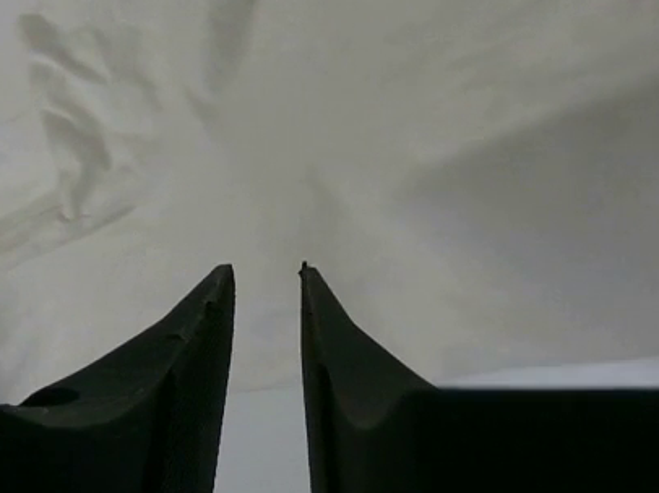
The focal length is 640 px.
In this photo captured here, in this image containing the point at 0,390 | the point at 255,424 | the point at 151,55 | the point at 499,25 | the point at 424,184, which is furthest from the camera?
the point at 0,390

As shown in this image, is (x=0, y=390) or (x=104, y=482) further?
(x=0, y=390)

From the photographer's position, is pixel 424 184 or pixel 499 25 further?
pixel 424 184

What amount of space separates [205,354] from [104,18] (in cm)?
21.0

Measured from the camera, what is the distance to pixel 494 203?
204 mm

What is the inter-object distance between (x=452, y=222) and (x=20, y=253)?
0.836ft

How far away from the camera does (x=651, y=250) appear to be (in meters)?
0.185

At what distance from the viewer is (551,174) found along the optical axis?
0.193 m

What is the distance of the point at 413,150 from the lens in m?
0.214

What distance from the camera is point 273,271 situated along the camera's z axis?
0.842 feet

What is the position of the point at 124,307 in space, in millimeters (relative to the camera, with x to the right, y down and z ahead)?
(-102, 30, 313)

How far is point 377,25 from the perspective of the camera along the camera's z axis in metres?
0.209

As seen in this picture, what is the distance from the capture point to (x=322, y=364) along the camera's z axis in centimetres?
9.3

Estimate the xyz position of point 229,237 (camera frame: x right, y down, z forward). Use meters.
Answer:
(-0.042, -0.004, 0.264)

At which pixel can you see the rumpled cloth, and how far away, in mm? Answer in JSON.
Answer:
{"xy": [408, 106], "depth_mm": 210}

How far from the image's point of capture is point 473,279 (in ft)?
0.706

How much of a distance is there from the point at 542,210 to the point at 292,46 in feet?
0.340

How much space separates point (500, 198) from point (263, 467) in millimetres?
165
